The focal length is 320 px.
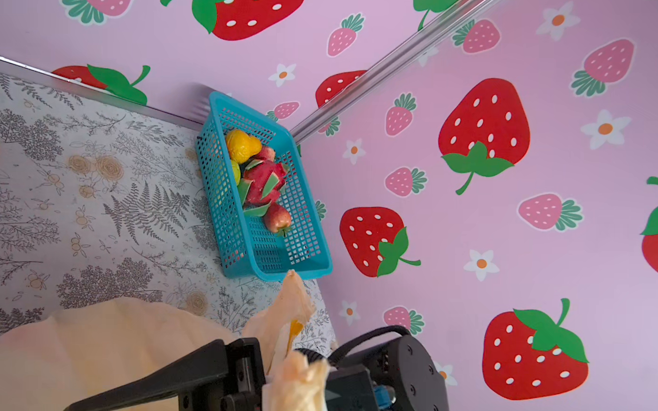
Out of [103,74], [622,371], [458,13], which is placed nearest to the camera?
[103,74]

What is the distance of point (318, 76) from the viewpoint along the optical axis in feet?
2.509

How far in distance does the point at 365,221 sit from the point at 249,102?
39.5 centimetres

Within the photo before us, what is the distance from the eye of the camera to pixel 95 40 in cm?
45.4

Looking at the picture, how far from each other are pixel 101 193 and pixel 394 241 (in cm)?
61.8

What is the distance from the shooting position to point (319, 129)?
913mm

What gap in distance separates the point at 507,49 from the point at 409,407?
0.728m

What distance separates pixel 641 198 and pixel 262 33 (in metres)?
0.712

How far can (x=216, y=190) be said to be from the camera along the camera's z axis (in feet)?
1.902

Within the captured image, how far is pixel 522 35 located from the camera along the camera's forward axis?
2.291ft

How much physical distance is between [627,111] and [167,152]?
2.686 feet

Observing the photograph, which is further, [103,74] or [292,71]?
[292,71]

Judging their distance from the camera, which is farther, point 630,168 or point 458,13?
point 458,13

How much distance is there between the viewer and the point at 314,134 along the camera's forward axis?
91.9cm

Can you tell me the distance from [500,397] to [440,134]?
549mm

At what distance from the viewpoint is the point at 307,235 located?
729 millimetres

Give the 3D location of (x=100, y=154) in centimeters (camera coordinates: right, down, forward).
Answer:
(-35.1, -7.3, 45.7)

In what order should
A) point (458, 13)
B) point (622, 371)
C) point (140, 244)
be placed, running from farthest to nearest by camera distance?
point (458, 13), point (622, 371), point (140, 244)

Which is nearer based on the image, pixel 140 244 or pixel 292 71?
pixel 140 244

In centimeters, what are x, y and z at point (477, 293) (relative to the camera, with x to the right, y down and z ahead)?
(31.8, 18.3, 70.6)

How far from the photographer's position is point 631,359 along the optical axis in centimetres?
58.9

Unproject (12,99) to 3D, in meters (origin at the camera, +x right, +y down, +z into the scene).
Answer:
(-0.415, -0.130, 0.386)

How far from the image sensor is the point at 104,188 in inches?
17.30
